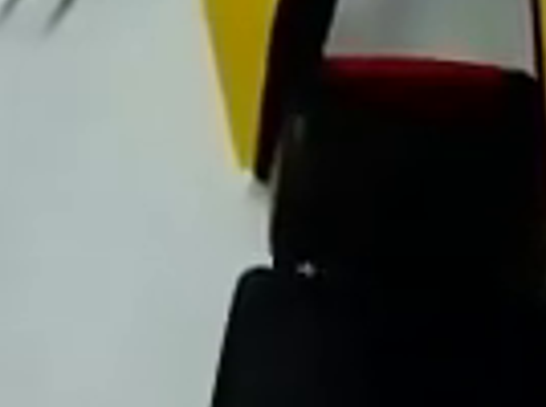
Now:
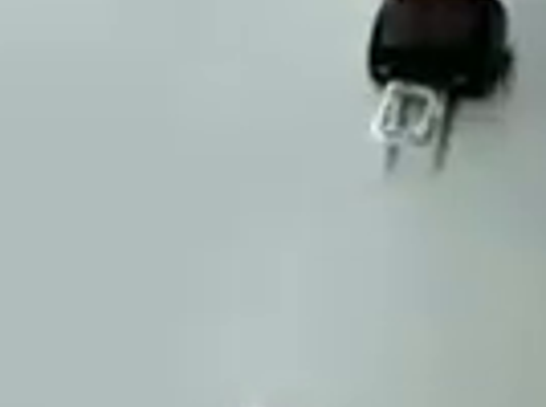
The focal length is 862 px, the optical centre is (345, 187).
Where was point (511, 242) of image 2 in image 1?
[126, 107]
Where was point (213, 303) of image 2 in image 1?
out of view
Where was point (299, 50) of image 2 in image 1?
out of view
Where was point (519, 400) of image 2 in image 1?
[88, 329]
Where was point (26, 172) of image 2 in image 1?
out of view
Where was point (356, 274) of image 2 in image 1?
out of view
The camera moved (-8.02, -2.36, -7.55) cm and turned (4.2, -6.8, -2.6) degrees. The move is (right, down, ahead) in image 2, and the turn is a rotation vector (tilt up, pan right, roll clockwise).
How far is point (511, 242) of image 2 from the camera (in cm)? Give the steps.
In image 1: (126, 107)
Lens distortion: too large to triangulate
Depth ≈ 27.6 cm
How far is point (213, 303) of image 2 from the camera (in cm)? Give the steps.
In image 1: out of view, so can't triangulate
Depth ≈ 26.8 cm
